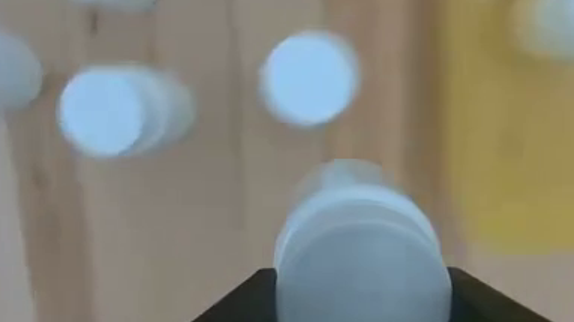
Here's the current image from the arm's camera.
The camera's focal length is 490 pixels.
Along the gripper's pointing direction, the round cap at pixel (312, 71) lies ahead of the fingertips by 0.101 metres.
To line the gripper up with the round cap at pixel (312, 71), it should move 0.010 metres left and 0.037 metres up.
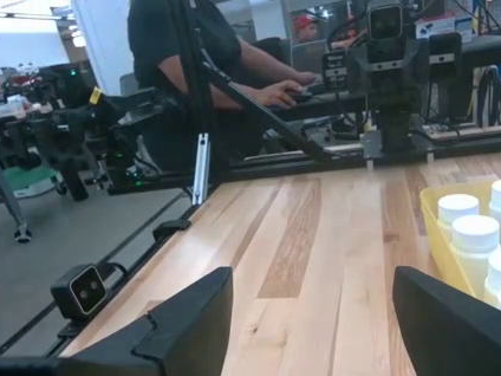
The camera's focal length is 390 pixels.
Along the gripper's pointing direction, the pill bottle at pixel (474, 244) lies ahead of the fingertips by 0.186 metres.
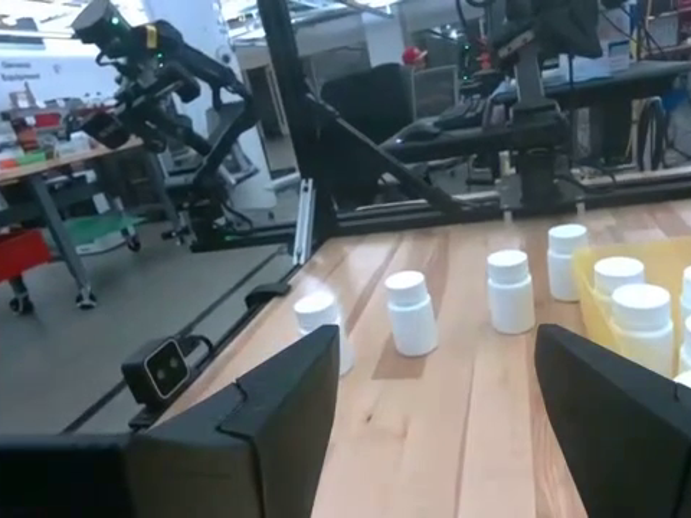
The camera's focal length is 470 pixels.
Along the gripper's pointing direction, the cap at pixel (314, 308) lies ahead of the fingertips by 0.261 metres.
